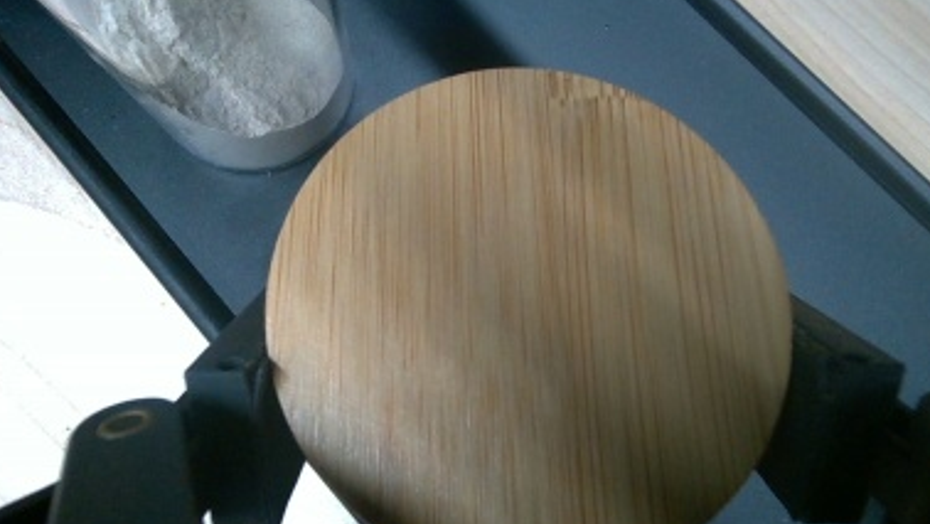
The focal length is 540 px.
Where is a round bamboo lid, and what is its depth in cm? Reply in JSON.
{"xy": [527, 303], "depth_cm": 6.0}
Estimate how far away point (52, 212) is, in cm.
17.1
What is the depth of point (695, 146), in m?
0.063
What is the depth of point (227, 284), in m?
0.157
